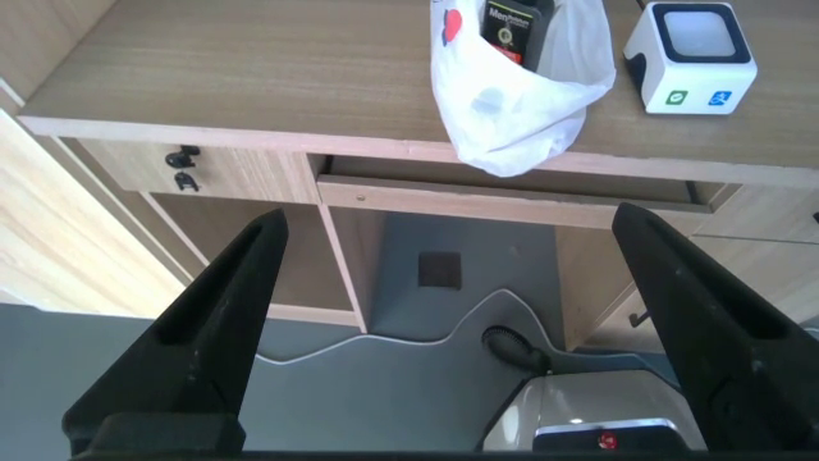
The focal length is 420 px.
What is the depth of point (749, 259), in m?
0.559
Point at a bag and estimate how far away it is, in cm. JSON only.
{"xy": [513, 109], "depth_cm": 34.2}
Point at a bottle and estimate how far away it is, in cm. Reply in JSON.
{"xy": [516, 30], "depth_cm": 40.8}
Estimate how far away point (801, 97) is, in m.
0.456
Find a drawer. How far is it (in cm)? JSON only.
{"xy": [234, 173], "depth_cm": 51.4}
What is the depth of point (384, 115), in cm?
44.4
